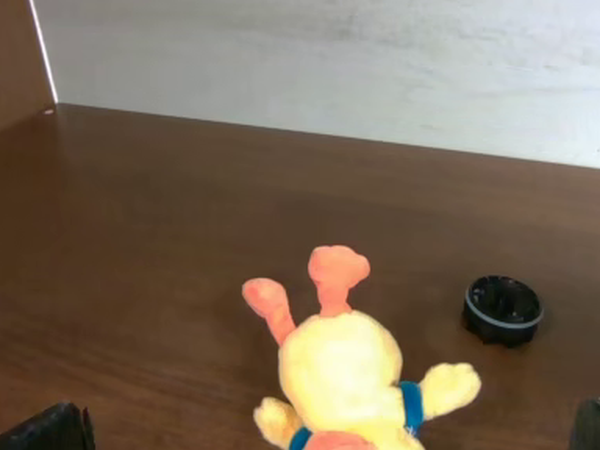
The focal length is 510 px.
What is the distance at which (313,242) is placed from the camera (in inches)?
17.33

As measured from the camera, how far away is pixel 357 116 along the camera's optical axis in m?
0.623

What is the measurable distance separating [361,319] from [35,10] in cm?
64.3

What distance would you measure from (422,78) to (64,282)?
1.386 feet

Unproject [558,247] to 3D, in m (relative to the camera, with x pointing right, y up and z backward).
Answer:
(0.229, -0.020, -0.432)

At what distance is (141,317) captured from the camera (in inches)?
14.33

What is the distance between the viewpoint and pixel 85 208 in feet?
1.614

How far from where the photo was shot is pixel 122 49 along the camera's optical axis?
2.205 feet

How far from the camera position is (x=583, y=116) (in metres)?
0.543

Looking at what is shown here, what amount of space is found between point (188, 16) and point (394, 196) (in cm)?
33.6

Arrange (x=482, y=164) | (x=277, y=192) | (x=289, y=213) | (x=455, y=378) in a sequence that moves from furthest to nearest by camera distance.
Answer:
(x=482, y=164) → (x=277, y=192) → (x=289, y=213) → (x=455, y=378)

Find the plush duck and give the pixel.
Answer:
(349, 396)

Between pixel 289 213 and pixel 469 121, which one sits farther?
pixel 469 121

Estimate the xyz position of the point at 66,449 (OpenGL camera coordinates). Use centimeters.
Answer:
(-4.0, -3.9, -8.8)

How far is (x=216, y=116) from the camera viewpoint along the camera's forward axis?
67.9cm

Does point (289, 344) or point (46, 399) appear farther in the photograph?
point (46, 399)

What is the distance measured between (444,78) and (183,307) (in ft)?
1.273

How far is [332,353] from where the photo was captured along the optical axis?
250 millimetres
